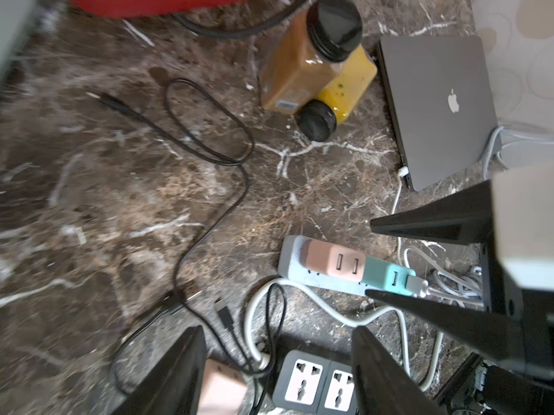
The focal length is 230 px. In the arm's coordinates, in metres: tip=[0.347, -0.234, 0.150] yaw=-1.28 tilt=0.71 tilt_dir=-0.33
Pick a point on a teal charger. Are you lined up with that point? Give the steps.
Teal charger: pixel (384, 275)
Going straight down, the gripper lands at: (209, 278)
Offset right in the image ≈ 0.145 m
Offset up in the image ≈ 0.001 m
Image right, in the arm's axes = (cos(yaw), sin(yaw)) = (cos(-1.28), sin(-1.28)) = (0.287, -0.958)
Image up, in the arm's axes = (-sin(yaw), cos(yaw)) = (0.958, 0.287)
Move = offset right × image right + offset up × image up = 0.145 × (0.287, -0.958) + 0.001 × (0.958, 0.287) = (0.043, -0.139) m
New position = tip + move = (0.347, -0.234) + (0.043, -0.139) = (0.390, -0.373) m
Distance to move = √(0.043² + (-0.139)²) = 0.145 m
Lined up (within 0.02 m)? 0.145 ≥ 0.02, so no
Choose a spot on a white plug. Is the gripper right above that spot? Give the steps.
White plug: pixel (402, 172)
Going straight down, the gripper lands at: (209, 278)
Offset right in the image ≈ 0.266 m
Offset up in the image ≈ 0.118 m
Image right, in the arm's axes = (cos(yaw), sin(yaw)) = (cos(-1.28), sin(-1.28)) = (0.287, -0.958)
Image up, in the arm's axes = (-sin(yaw), cos(yaw)) = (0.958, 0.287)
Move = offset right × image right + offset up × image up = 0.266 × (0.287, -0.958) + 0.118 × (0.958, 0.287) = (0.189, -0.221) m
New position = tip + move = (0.347, -0.234) + (0.189, -0.221) = (0.536, -0.455) m
Distance to move = √(0.189² + (-0.221)²) = 0.291 m
Lined up (within 0.02 m)? 0.291 ≥ 0.02, so no
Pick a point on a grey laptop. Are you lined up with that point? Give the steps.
Grey laptop: pixel (438, 108)
Going straight down, the gripper lands at: (209, 278)
Offset right in the image ≈ 0.358 m
Offset up in the image ≈ 0.225 m
Image right, in the arm's axes = (cos(yaw), sin(yaw)) = (cos(-1.28), sin(-1.28)) = (0.287, -0.958)
Image up, in the arm's axes = (-sin(yaw), cos(yaw)) = (0.958, 0.287)
Move = offset right × image right + offset up × image up = 0.358 × (0.287, -0.958) + 0.225 × (0.958, 0.287) = (0.318, -0.278) m
New position = tip + move = (0.347, -0.234) + (0.318, -0.278) = (0.665, -0.512) m
Distance to move = √(0.318² + (-0.278)²) = 0.422 m
Lined up (within 0.02 m)? 0.422 ≥ 0.02, so no
